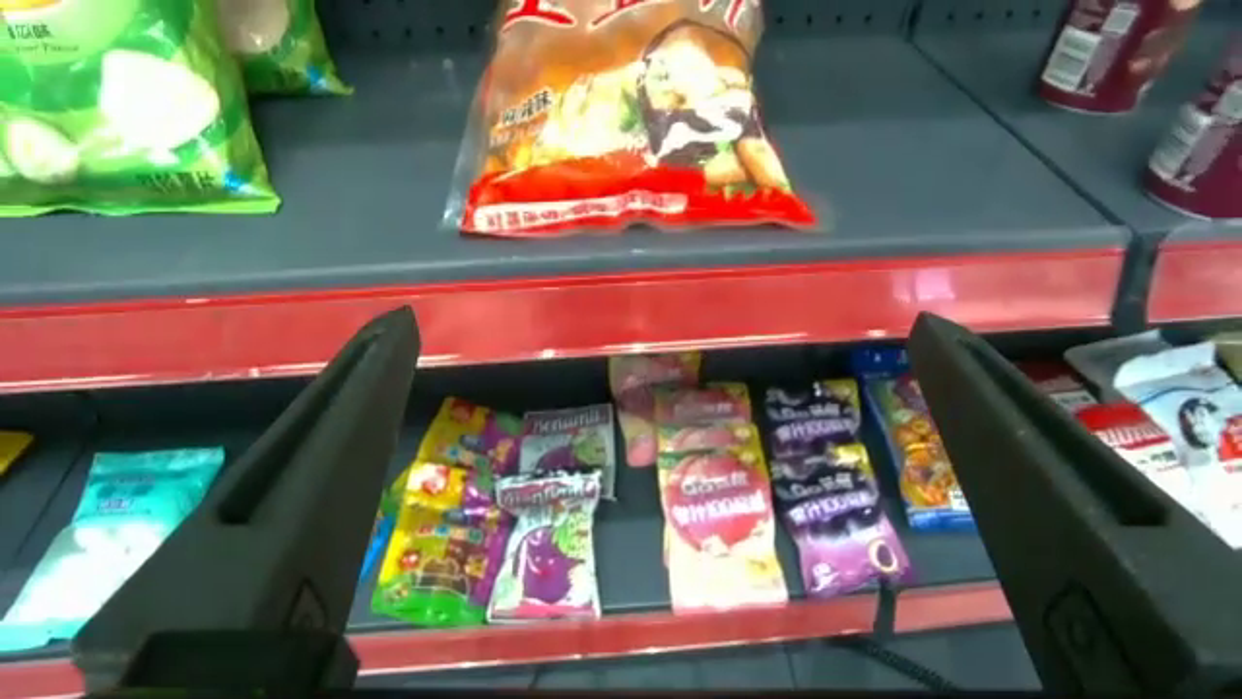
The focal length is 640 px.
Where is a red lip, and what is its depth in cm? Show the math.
Location: (581, 309)
Edge pixels: (559, 277), (563, 355)
Size in pixels = sqrt((563 - 559)^2 + (355 - 277)^2) = 78 px
Physical size: about 3.7 cm
Depth = focal length * physical size / size in pixels = 640 * 3.7 / 78 = 30.4 cm
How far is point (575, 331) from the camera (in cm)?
30.7
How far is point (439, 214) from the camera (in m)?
0.332
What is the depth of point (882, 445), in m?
0.700
